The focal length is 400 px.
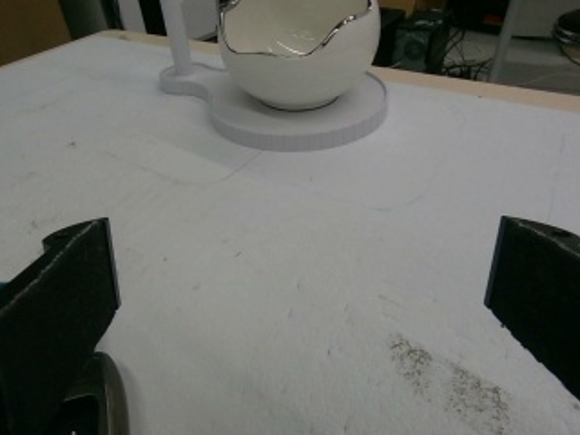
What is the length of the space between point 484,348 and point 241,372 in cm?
11.0

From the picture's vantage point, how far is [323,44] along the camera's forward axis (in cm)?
28.8

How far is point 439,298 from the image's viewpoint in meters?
0.207

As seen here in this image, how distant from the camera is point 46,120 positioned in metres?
0.388

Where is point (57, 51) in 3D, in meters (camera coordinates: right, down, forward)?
(-0.368, -0.262, 0.590)

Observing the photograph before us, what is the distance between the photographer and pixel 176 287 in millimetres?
217

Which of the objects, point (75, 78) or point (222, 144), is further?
point (75, 78)

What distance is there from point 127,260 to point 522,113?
1.129 ft

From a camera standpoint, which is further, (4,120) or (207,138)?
(4,120)

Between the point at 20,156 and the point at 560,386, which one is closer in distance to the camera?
the point at 560,386

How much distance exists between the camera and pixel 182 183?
29.2 cm

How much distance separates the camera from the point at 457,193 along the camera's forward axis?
27.4cm

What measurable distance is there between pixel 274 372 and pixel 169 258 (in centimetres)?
9.8

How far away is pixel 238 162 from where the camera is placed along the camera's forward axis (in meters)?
0.313

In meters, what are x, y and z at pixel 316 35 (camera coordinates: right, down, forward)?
(0.024, -0.172, 0.373)

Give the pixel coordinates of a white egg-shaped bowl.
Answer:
(299, 49)

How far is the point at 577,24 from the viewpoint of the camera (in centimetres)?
66.8

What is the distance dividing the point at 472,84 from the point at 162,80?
32.1cm
